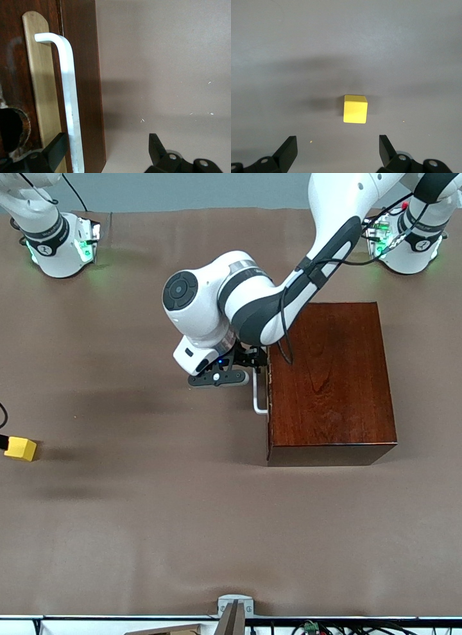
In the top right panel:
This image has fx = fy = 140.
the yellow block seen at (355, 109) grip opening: 2.0 inches.
